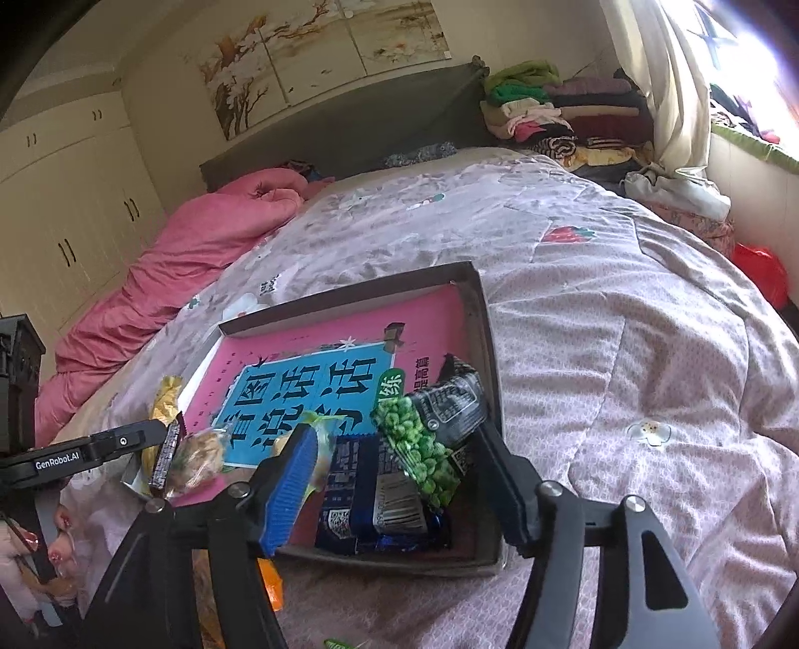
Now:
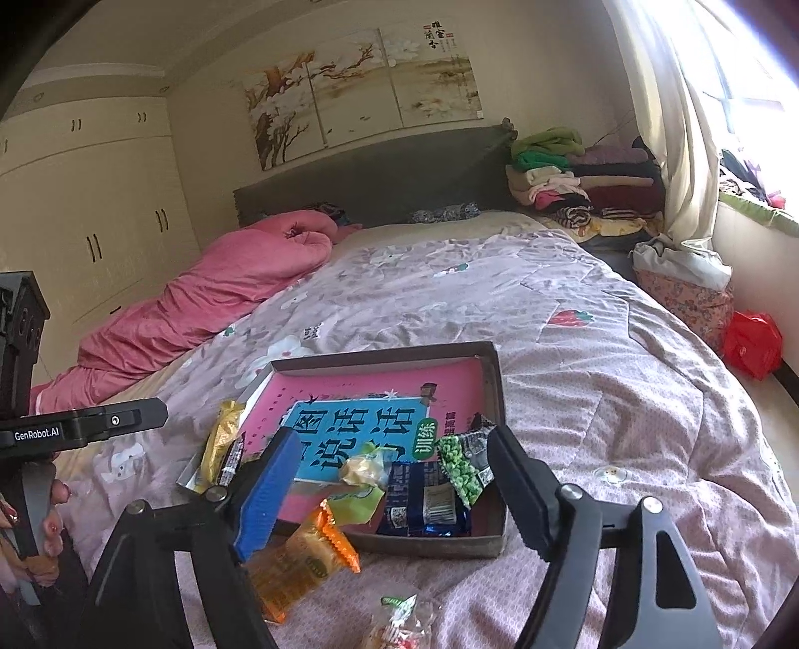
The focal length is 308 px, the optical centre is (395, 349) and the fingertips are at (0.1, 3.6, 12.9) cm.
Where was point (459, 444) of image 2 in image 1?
[414, 410]
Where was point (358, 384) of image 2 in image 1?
[312, 335]
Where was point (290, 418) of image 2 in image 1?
[237, 387]
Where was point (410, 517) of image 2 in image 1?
[355, 526]
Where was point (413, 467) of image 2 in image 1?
[365, 443]
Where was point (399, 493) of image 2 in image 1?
[342, 487]
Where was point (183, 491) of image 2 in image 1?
[129, 491]
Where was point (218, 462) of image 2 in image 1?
[156, 452]
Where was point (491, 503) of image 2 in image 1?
[478, 505]
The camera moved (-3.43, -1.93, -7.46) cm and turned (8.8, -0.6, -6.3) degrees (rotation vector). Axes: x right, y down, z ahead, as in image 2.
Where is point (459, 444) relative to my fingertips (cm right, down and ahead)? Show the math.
In image 1: (414, 410)
Lens distortion: small
Corrected for the turn = (414, 410) rotated by (-8.8, 0.6, 6.3) degrees = (408, 463)
Shift in x = 408 − 459 = -51 px
Pixels from centre = 408 − 395 = 13 px
Depth = (focal length × move right − pixels from centre × move ahead) / shift = (308 × (-3.43) − 13 × (-7.46)) / (-51) = (-1056.44 − (-96.98)) / (-51) = -959.46 / (-51) = 18.8 cm
Right of the camera ≈ 4.1 cm
Down from the camera ≈ 6.2 cm
From the fingertips = (right, down, depth) − fingertips = (4.1, 6.2, 18.8) − (0.1, 3.6, 12.9) = (4.0, 2.6, 5.9) cm
Would closing now pinch that exact spot? no
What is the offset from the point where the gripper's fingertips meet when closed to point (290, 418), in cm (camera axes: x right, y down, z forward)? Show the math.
In image 1: (237, 387)
Lens distortion: too large to triangulate
Depth by eye ≈ 33.9 cm
Right of the camera ≈ -12.3 cm
Down from the camera ≈ 8.1 cm
From the fingertips = (right, down, depth) − fingertips = (-12.3, 8.1, 33.9) − (0.1, 3.6, 12.9) = (-12.4, 4.5, 21.0) cm
Would closing now pinch that exact spot? no
